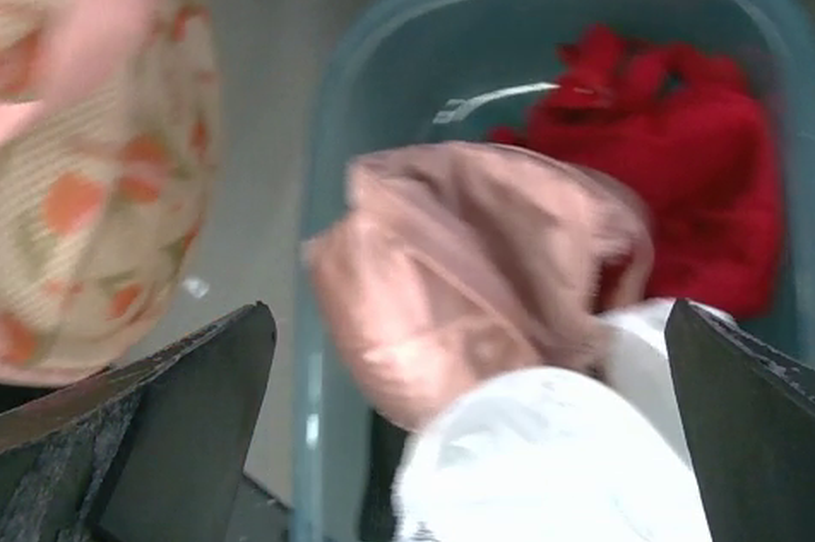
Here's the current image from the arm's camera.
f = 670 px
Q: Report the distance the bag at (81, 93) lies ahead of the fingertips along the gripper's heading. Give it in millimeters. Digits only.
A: 102
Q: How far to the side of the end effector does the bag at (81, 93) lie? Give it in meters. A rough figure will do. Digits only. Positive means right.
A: -0.13
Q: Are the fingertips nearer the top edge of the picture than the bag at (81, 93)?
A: no
